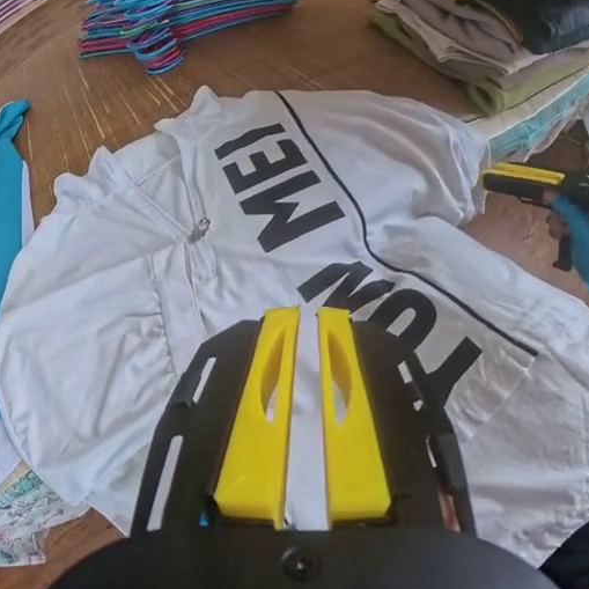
> How far is the surface at [232, 135] from where the picture was taken?
Depth: 34.3 centimetres.
> How far into the scene is the surface at [301, 185], counting from the camera?
Roughly 30.7 centimetres from the viewpoint.
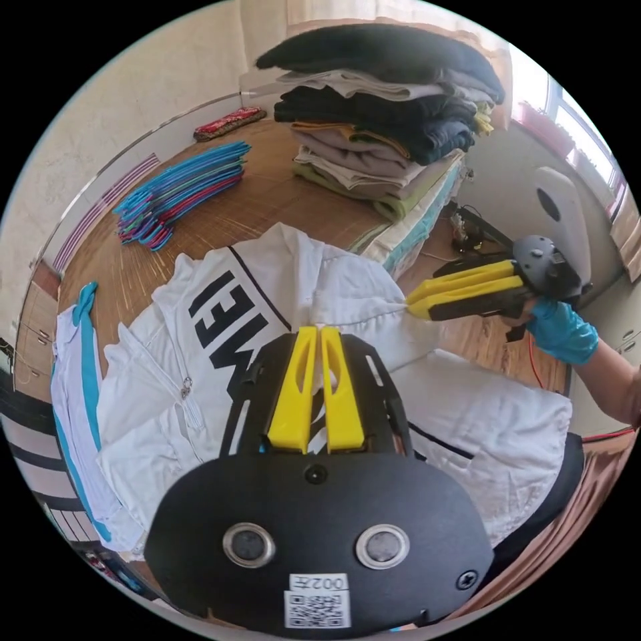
> How far is the surface at [447, 176] from where the picture was taken?
Depth: 42.1 centimetres.
> How far into the scene is the surface at [447, 250], counting from the camera?
Roughly 92.7 centimetres from the viewpoint.
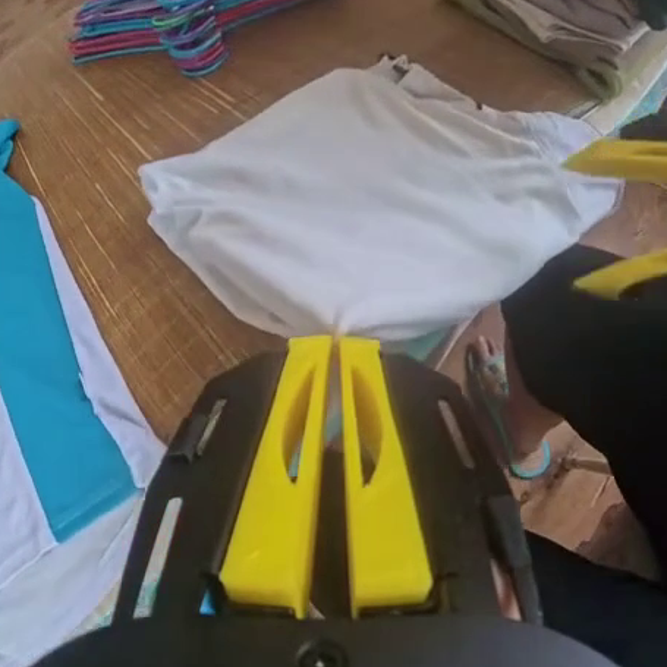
> How far is the surface at [219, 63] from where the picture was taken?
Depth: 45.1 centimetres.
> How far into the scene is the surface at [76, 79], counting from the camera?
Roughly 50.3 centimetres from the viewpoint.
